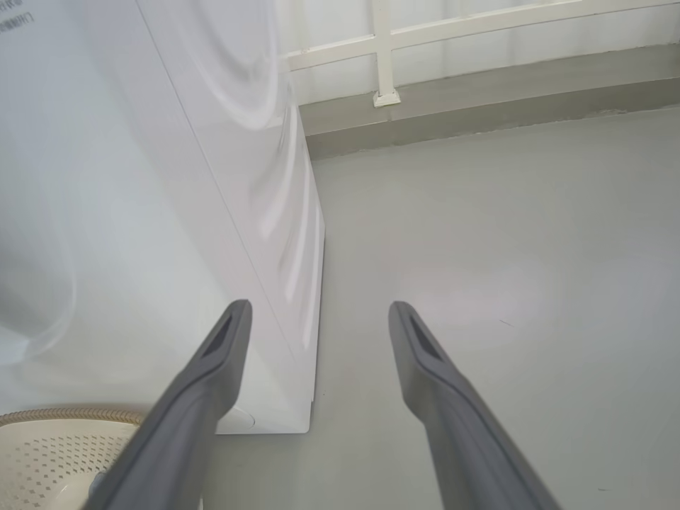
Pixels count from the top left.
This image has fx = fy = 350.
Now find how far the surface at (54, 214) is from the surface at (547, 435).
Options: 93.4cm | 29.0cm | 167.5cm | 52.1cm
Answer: 52.1cm
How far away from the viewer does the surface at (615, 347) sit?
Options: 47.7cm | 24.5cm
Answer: 47.7cm
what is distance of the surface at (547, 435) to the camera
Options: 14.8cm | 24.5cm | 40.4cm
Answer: 40.4cm
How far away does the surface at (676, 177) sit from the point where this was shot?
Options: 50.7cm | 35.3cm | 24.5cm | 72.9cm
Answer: 72.9cm
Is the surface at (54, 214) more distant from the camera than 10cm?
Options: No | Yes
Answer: Yes
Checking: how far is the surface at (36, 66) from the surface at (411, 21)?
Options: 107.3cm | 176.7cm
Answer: 107.3cm
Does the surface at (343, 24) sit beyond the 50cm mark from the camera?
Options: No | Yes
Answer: Yes
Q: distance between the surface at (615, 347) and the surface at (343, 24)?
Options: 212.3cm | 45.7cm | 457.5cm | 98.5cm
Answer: 98.5cm
